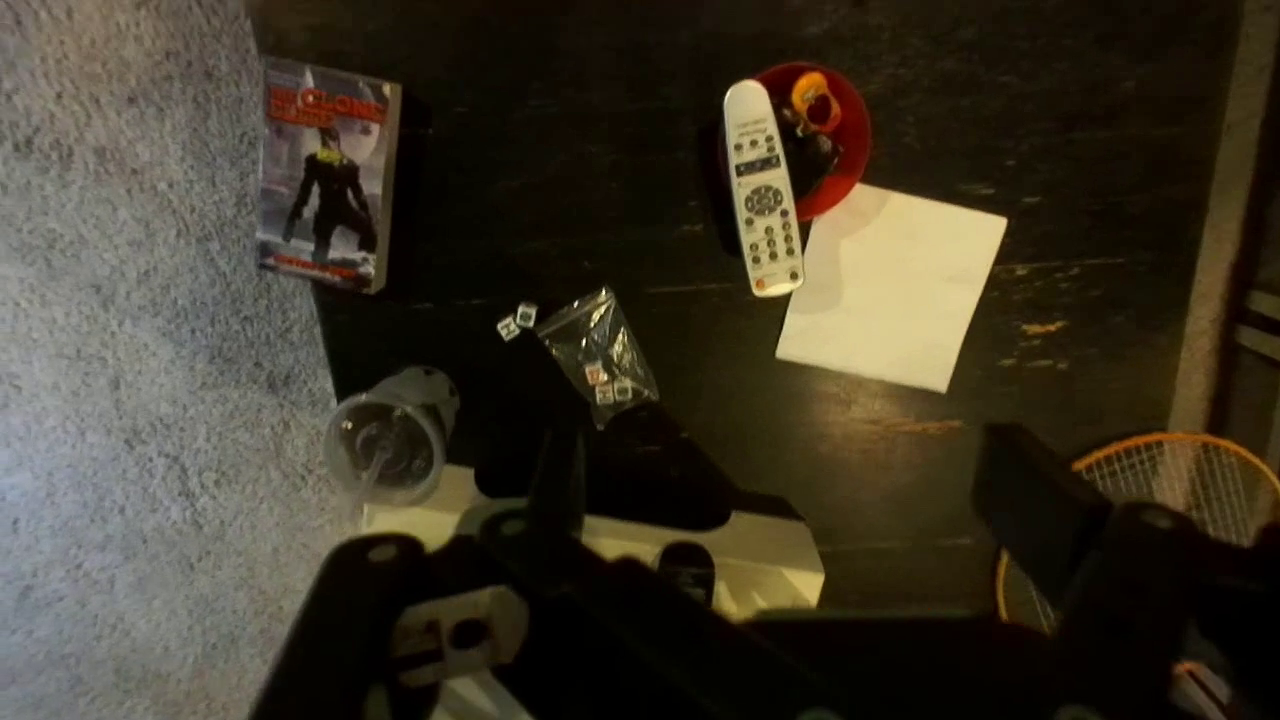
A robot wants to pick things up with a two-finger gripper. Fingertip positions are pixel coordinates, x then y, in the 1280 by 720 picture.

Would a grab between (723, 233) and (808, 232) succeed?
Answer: Yes

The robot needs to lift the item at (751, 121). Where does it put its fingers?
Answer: [[717, 201], [798, 179]]

